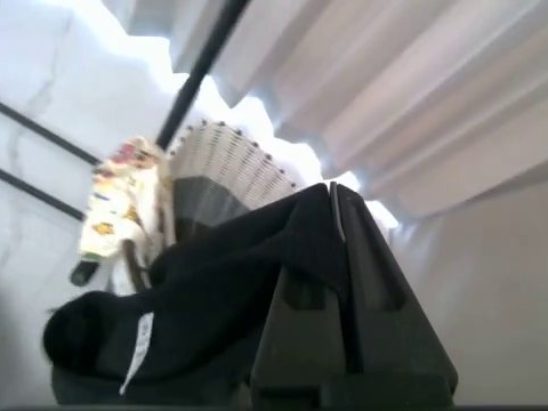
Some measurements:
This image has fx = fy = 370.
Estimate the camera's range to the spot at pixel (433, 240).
128.2cm.
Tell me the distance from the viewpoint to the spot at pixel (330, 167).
Maybe 134.5cm.
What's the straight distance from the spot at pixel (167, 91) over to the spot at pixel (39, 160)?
Estimated: 41.6cm.
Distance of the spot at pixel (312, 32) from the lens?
Approximately 99.0cm.
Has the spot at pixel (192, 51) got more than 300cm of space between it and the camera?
no
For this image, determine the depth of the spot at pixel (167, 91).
I'd say 115.0cm.
